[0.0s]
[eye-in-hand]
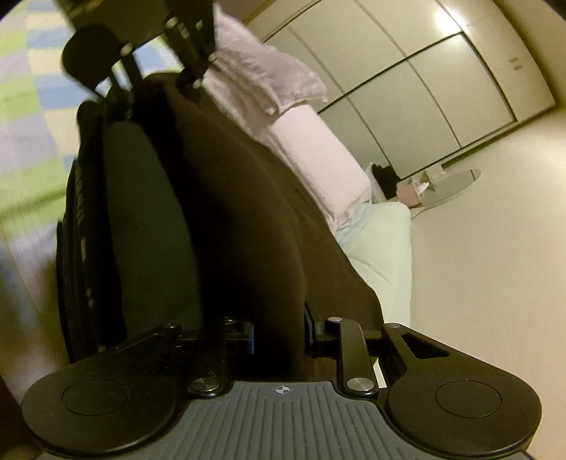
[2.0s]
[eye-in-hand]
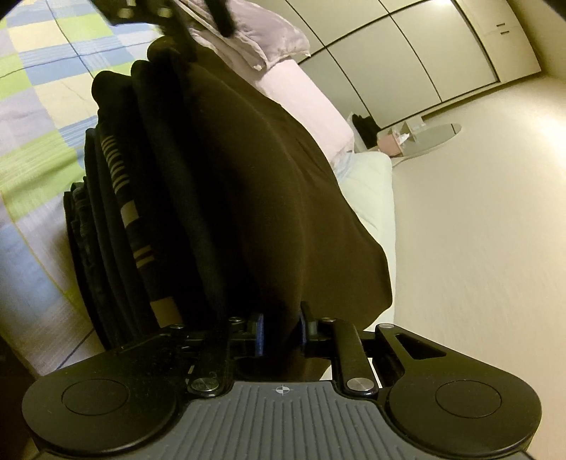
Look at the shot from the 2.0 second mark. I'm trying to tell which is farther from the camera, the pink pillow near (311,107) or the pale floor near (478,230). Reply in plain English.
Of the pink pillow near (311,107) and the pale floor near (478,230), the camera is farther from the pink pillow.
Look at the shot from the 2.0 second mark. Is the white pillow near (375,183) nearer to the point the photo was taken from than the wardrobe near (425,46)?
yes
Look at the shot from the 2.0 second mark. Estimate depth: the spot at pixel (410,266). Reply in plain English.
From where the picture was taken, the spot at pixel (410,266) is about 0.78 m away.
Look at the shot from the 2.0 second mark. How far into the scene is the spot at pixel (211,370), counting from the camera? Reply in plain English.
The picture puts the spot at pixel (211,370) at a depth of 0.06 m.
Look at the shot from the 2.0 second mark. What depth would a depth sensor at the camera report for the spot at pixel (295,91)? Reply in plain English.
Judging by eye, the spot at pixel (295,91) is 0.90 m from the camera.
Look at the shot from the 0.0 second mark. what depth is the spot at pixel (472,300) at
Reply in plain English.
The spot at pixel (472,300) appears at a camera distance of 0.60 m.
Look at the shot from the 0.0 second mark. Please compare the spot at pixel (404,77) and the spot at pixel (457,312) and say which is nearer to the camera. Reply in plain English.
Of the spot at pixel (404,77) and the spot at pixel (457,312), nearest the camera position is the spot at pixel (457,312).
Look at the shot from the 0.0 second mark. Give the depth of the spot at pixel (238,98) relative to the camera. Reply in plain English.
The depth of the spot at pixel (238,98) is 0.82 m.
